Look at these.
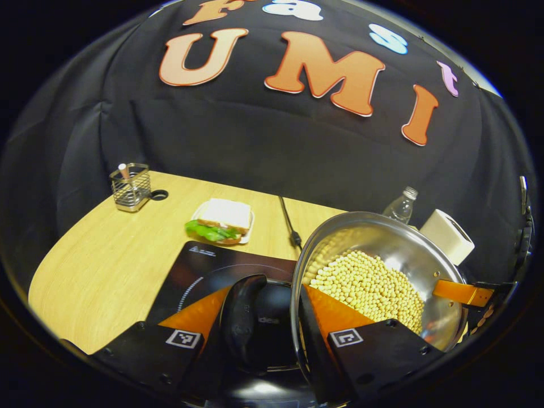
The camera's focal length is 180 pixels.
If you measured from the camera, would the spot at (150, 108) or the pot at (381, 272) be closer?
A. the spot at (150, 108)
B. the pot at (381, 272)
B.
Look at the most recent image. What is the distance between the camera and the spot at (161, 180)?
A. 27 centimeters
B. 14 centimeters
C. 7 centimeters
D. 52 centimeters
D.
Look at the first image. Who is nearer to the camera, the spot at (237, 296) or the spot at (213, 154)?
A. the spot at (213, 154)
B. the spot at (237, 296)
B.
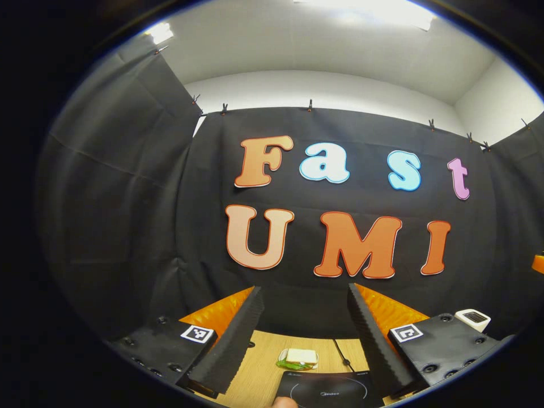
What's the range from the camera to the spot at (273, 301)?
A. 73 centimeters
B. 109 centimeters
A.
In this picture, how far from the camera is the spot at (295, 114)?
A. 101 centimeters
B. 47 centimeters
A.
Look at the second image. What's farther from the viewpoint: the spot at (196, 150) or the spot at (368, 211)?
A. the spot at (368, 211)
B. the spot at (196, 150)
B.
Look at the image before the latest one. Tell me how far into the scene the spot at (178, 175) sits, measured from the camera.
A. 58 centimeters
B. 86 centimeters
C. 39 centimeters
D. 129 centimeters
A.
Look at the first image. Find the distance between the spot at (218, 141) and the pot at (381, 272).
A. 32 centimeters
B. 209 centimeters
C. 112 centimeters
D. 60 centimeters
D.
